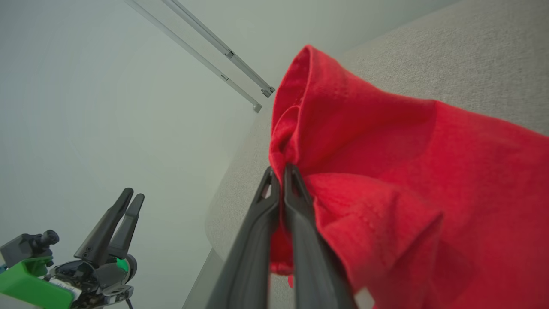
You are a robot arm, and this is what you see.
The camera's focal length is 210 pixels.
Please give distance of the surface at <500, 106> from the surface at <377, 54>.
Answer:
18.0 cm
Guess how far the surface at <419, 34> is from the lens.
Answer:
25.3 cm
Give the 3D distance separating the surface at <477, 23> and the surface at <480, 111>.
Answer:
11.7 cm
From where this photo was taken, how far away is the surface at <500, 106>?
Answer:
14.9 cm
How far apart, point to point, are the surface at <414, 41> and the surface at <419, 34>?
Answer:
1.1 cm
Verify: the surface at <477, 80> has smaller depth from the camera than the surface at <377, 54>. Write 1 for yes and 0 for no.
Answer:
1
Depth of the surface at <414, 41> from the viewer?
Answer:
25.3 cm
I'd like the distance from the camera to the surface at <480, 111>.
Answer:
15.8 cm
